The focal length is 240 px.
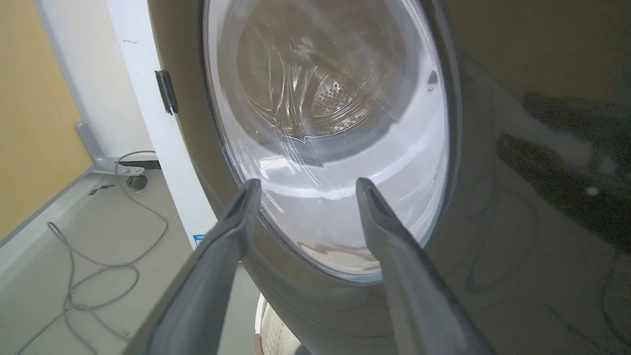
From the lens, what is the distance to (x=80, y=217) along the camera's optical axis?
31.58 inches

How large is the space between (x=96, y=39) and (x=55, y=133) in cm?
33.8

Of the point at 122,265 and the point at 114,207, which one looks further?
the point at 114,207

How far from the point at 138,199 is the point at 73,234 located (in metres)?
0.210

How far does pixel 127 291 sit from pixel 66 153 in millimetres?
578

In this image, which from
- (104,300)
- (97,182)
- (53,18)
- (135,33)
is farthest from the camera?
(97,182)

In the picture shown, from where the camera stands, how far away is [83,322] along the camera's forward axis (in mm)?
516

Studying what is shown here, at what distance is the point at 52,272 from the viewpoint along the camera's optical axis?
2.044 ft

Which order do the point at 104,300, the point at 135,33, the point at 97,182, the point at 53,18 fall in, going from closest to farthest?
the point at 135,33, the point at 104,300, the point at 53,18, the point at 97,182

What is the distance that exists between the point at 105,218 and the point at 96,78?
49.0 centimetres

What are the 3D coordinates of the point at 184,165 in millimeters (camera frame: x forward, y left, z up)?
(448, 239, 9)

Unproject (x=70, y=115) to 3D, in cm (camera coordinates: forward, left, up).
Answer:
(80.9, 84.9, 19.2)

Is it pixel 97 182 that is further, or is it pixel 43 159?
pixel 97 182

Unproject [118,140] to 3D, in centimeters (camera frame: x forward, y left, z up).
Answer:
(94.4, 77.6, 11.7)

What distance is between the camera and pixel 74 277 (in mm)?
612

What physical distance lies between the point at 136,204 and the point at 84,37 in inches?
22.70

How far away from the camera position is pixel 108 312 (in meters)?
0.540

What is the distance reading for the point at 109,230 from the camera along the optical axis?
0.750 m

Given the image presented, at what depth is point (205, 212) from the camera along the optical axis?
51.8 centimetres

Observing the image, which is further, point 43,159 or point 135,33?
point 43,159

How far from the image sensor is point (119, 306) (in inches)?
21.67

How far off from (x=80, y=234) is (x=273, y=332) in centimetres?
73.8

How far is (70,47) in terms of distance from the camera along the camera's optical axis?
0.746 meters
